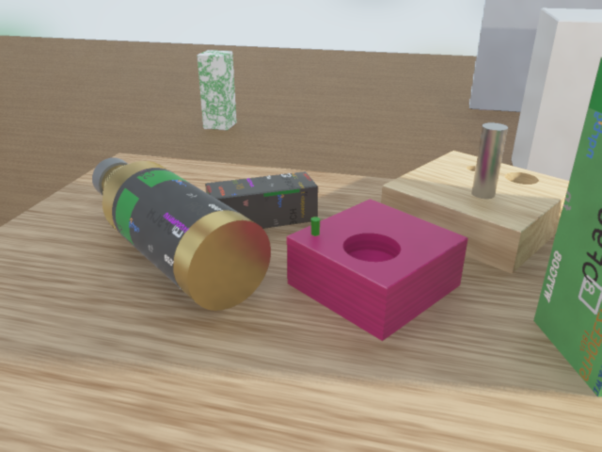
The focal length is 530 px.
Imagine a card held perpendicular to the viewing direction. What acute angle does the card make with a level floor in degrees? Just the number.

62

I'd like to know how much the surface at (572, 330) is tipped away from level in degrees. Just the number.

90

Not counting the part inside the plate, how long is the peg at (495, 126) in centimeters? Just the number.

5

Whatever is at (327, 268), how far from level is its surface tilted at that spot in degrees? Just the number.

90

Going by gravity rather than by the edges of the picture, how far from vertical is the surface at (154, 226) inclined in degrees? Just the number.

33

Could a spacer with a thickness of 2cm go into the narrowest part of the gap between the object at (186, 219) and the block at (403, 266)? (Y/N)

N

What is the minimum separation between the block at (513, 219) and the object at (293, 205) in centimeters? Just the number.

5

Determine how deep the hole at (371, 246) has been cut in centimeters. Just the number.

1

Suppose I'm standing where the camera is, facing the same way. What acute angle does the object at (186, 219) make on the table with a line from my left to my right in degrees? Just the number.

50

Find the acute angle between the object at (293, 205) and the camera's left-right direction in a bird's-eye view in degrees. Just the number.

17

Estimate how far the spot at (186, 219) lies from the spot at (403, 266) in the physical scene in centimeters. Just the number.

12

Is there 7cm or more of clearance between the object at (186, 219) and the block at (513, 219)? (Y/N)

Y

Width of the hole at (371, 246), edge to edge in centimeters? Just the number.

3

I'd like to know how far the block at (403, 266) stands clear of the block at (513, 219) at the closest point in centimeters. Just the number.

3

